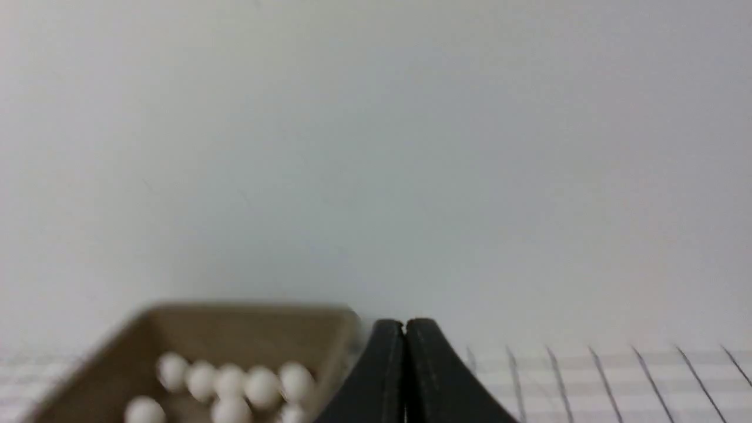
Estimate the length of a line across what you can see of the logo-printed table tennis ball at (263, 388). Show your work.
Physical size ≈ 4.1 cm
Endpoints: (244, 388), (279, 388)
Size in the image = 279 − 244 = 35 px
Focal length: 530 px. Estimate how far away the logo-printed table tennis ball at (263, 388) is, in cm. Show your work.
Depth = focal length × physical size / size in the image = 530 × 4.1 / 35 = 62.1 cm
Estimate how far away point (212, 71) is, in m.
0.584
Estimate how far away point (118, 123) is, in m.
0.632
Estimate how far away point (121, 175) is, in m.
0.664
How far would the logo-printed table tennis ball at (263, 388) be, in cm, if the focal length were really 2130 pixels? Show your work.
Depth = focal length × physical size / size in the image = 2130 × 4.1 / 35 = 249.5 cm
